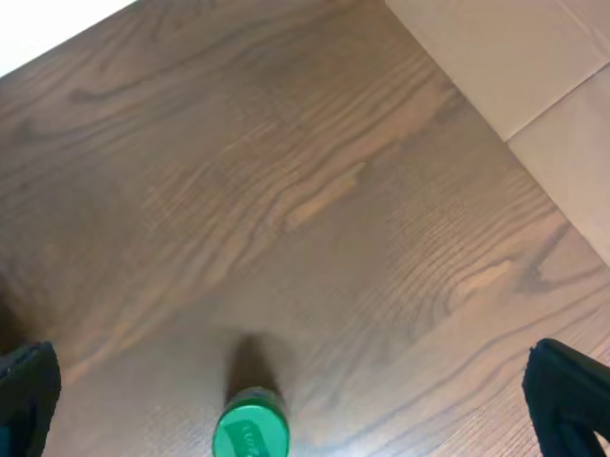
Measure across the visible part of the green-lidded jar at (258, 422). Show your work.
Real span: about 5.7 cm
Edge pixels: (219, 422), (286, 422)
Span in pixels = 286 - 219 = 67 px
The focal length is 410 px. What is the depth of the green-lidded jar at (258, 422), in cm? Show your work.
Depth = focal length * real span / span in pixels = 410 * 5.7 / 67 = 34.9 cm
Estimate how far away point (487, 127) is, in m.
0.505
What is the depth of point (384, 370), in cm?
44.5
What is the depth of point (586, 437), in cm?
8.3
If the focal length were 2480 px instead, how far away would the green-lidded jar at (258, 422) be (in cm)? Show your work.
Depth = focal length * real span / span in pixels = 2480 * 5.7 / 67 = 211.0 cm
